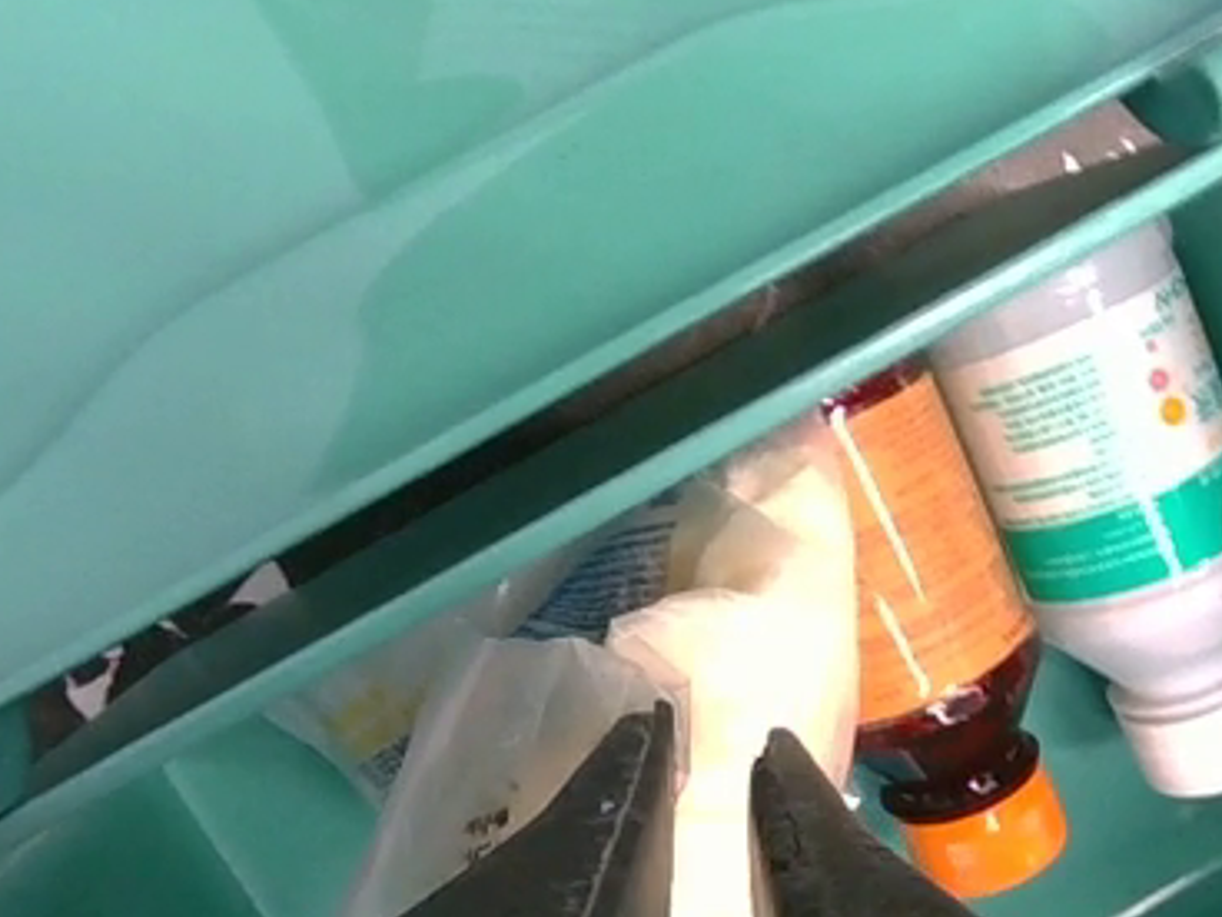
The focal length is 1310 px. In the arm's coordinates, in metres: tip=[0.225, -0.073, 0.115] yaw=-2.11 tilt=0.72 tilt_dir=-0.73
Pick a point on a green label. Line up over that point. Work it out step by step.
Green label: at (1130, 500)
Spot straight below the gripper: (686, 716)
Error right in the image ≈ 0.075 m
Error up in the image ≈ 0.024 m
Image right, in the arm's axes = (cos(yaw), sin(yaw)) = (cos(-2.11), sin(-2.11)) = (-0.513, -0.858)
Image up, in the arm's axes = (-sin(yaw), cos(yaw)) = (0.858, -0.513)
Move = error right × image right + error up × image up = 0.075 × (-0.513, -0.858) + 0.024 × (0.858, -0.513) = (-0.018, -0.077) m
Target = tip + move = (0.225, -0.073) + (-0.018, -0.077) = (0.207, -0.150) m
Length of the move = √((-0.018)² + (-0.077)²) = 0.079 m
Already lined up (within 0.02 m)? 0.079 ≥ 0.02, so no
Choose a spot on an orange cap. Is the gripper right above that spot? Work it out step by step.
Orange cap: at (987, 842)
Spot straight below the gripper: (686, 716)
Error right in the image ≈ 0.057 m
Error up in the image ≈ -0.035 m
Image right, in the arm's axes = (cos(yaw), sin(yaw)) = (cos(-2.11), sin(-2.11)) = (-0.513, -0.858)
Image up, in the arm's axes = (-sin(yaw), cos(yaw)) = (0.858, -0.513)
Move = error right × image right + error up × image up = 0.057 × (-0.513, -0.858) + (-0.035) × (0.858, -0.513) = (-0.059, -0.031) m
Target = tip + move = (0.225, -0.073) + (-0.059, -0.031) = (0.166, -0.104) m
Length of the move = √((-0.059)² + (-0.031)²) = 0.067 m
Lined up (within 0.02 m)? 0.067 ≥ 0.02, so no
